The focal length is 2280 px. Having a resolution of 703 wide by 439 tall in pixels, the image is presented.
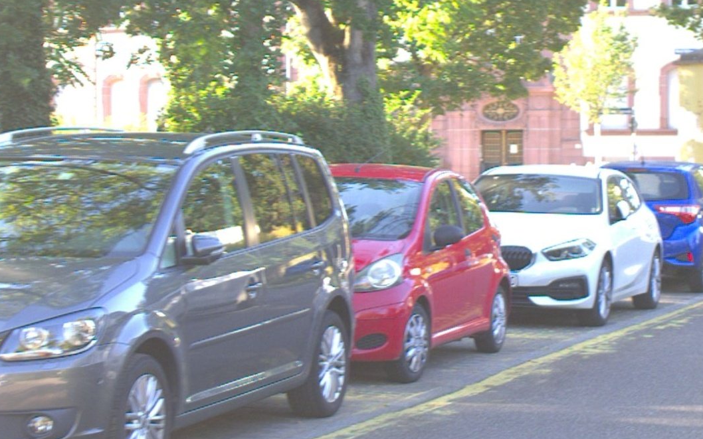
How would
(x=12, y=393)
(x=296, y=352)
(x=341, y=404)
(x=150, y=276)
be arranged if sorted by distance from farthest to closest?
(x=341, y=404) > (x=296, y=352) > (x=150, y=276) > (x=12, y=393)

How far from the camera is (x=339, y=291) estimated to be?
12.9 m

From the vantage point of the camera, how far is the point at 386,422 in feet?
44.0

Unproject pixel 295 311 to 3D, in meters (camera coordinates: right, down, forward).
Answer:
(-0.30, 0.49, 12.21)

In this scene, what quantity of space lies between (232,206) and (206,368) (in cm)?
173

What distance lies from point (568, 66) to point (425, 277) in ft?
172

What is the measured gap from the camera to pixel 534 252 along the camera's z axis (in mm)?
20368

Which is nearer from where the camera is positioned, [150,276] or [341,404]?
[150,276]

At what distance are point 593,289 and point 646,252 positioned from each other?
1555mm

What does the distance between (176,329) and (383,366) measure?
181 inches

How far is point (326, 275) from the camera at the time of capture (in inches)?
504

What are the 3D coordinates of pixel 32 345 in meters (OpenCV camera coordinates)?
(-1.44, 0.56, 10.22)

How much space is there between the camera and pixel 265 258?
12.1 metres

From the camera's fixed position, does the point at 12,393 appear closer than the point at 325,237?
Yes

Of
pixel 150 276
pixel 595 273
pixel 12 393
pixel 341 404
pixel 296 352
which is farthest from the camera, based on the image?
pixel 595 273

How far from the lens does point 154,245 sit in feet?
42.9

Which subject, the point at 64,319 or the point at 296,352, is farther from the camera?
the point at 296,352

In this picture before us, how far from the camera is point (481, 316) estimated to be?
1677cm

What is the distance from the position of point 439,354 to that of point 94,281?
5.33m

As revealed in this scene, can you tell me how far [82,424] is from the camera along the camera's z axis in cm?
1015

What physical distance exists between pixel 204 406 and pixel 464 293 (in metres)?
5.12

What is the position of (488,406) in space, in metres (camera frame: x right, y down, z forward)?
(0.87, 1.18, 14.53)

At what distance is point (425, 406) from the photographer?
14493 mm
